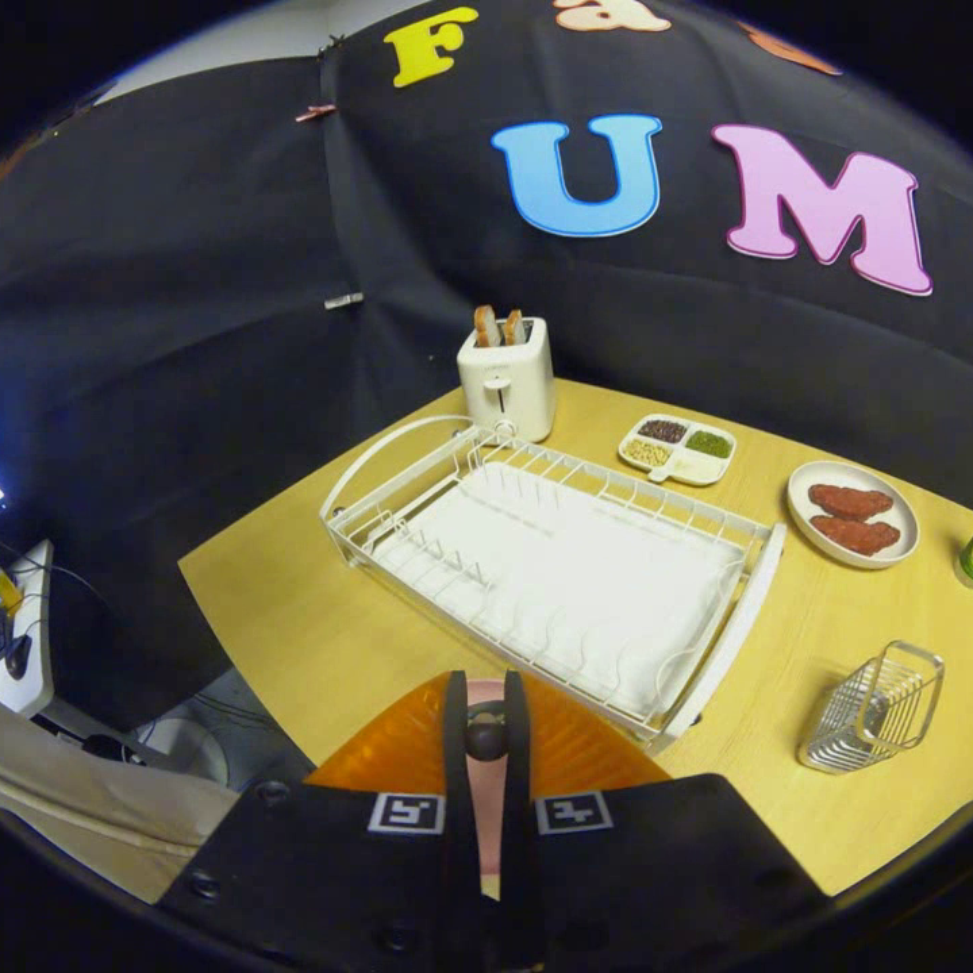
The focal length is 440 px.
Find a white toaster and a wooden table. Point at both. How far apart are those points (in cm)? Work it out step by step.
White toaster: at (508, 379), depth ≈ 56.8 cm
Wooden table: at (279, 608), depth ≈ 44.5 cm
Offset in the image plane ≈ 41.8 cm
Depth offset = 56.8 − 44.5 = 12.3 cm
Distance = √(offset in the image plane² + depth offset²) = √(41.8² + 12.3²) = 43.6 cm
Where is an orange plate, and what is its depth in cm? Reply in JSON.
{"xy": [385, 750], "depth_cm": 8.8}
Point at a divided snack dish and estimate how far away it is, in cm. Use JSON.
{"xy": [679, 449], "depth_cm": 58.4}
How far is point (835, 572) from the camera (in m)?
0.382
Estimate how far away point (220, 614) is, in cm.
44.0
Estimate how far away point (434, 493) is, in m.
0.580
